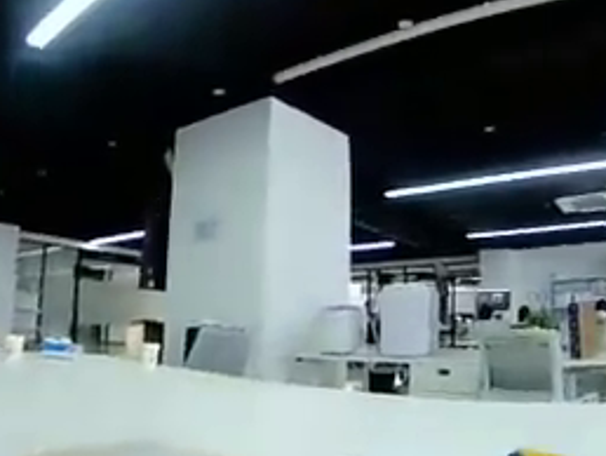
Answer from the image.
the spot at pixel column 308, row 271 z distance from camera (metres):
3.68
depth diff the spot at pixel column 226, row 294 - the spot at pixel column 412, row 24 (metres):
0.62
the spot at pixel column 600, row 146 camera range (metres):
4.37
